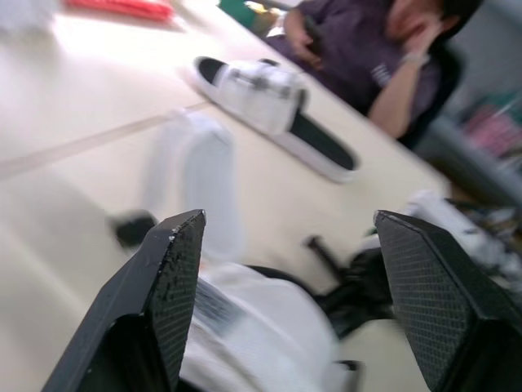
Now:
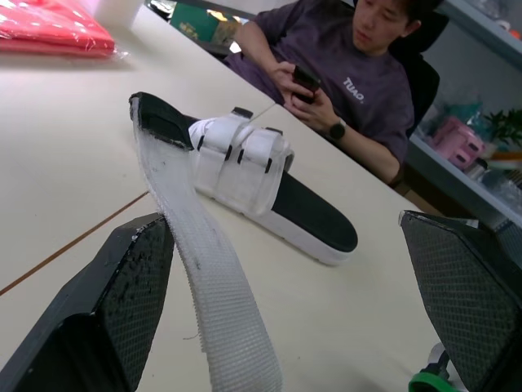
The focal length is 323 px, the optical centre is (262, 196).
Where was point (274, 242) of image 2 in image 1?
[288, 157]
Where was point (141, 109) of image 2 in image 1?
moved
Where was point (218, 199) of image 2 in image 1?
[246, 120]
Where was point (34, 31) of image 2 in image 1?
out of view
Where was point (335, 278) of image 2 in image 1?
[337, 192]
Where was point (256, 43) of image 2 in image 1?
[290, 26]
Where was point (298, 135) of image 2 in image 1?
[320, 97]
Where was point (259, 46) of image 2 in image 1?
[293, 29]
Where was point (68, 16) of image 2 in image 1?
out of view
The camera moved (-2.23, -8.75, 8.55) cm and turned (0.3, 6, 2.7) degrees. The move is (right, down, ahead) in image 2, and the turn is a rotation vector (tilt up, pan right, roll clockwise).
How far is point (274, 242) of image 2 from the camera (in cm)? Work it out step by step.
Same point in image 1: (288, 157)
Lens distortion: small
Corrected for the turn = (288, 157) rotated by (-0.3, -6, -2.7) degrees = (252, 158)
Disparity in y = 158 - 242 = -84 px
Pixels from centre = 158 - 196 = -38 px
Depth = (focal length · move down - pixels from centre · move ahead) / disparity = (323 · (-8.75) - (-38) · 8.55) / (-84) = (-2826.25 - (-324.9)) / (-84) = -2501.35 / (-84) = 29.8 cm
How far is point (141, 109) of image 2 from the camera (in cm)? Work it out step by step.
Same point in image 1: it moved, so can't triangulate
Depth by eye ≈ 11.3 cm
